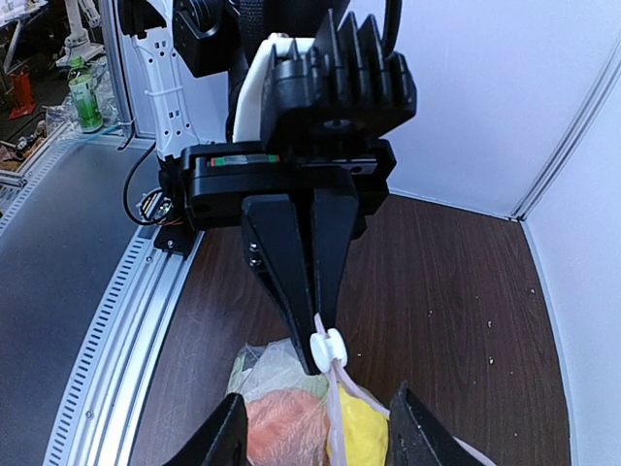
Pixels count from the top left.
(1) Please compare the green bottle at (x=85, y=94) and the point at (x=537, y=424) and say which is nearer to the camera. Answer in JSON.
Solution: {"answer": "point at (x=537, y=424)"}
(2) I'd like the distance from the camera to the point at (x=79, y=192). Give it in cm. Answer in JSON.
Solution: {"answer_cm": 57.7}
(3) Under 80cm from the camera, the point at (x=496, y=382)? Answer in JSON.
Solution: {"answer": true}
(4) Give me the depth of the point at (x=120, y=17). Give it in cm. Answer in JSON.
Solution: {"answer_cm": 31.8}
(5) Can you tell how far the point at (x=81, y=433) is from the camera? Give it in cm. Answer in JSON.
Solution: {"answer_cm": 31.2}
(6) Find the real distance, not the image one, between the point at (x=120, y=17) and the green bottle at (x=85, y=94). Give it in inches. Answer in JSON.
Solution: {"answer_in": 17.7}
